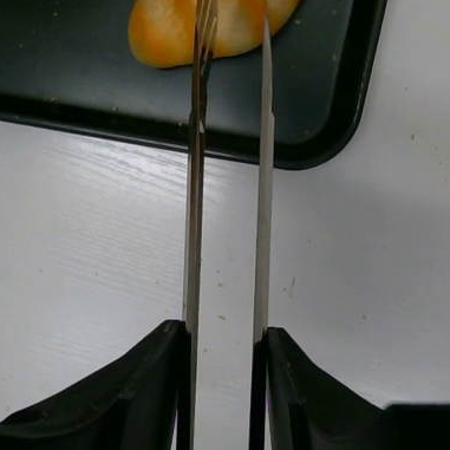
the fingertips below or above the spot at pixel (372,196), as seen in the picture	Below
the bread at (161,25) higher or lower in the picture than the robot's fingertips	Higher
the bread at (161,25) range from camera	25.1 cm
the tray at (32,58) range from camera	28.4 cm
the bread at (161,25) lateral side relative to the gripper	Left
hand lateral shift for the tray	Left by 12.4 cm
